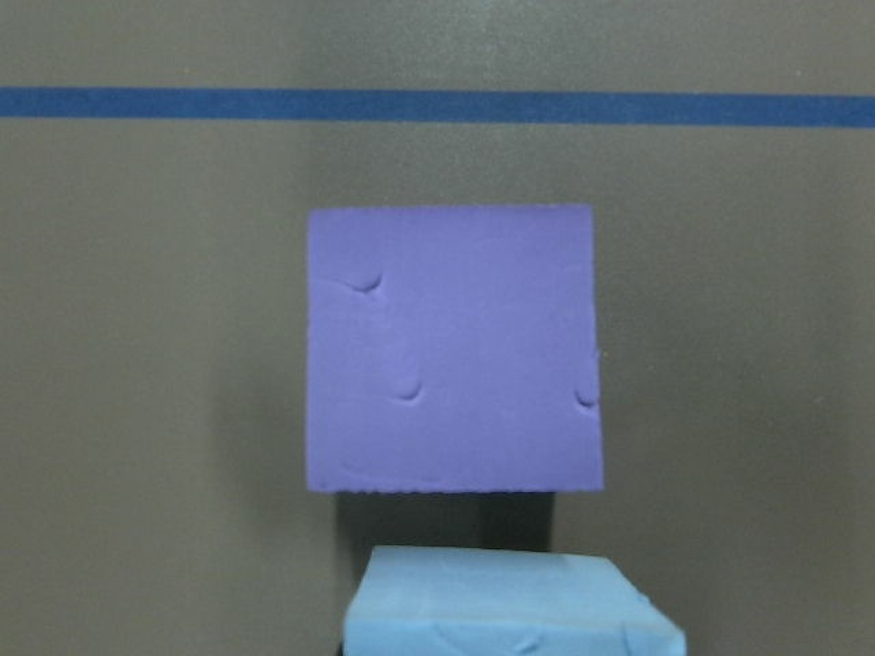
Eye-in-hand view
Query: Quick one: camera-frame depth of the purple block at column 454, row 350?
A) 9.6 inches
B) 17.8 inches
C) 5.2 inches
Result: C) 5.2 inches
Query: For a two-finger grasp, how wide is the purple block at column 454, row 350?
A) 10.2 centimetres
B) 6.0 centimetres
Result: B) 6.0 centimetres
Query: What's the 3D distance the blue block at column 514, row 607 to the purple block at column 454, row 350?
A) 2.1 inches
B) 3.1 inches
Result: A) 2.1 inches
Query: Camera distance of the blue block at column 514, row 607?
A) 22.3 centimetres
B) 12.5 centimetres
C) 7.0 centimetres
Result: B) 12.5 centimetres
